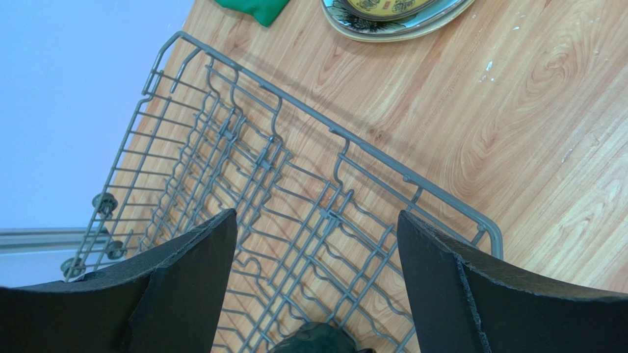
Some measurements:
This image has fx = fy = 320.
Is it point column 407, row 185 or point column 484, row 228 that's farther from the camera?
Point column 407, row 185.
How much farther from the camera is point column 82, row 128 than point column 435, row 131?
218 millimeters.
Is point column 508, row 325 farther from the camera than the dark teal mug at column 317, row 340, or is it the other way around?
The dark teal mug at column 317, row 340.
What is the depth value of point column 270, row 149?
420 millimeters.
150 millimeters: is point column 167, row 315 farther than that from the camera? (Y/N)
N.
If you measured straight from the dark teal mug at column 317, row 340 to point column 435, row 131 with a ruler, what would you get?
234 millimeters.
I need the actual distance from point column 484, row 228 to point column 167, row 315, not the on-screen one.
189 millimeters.
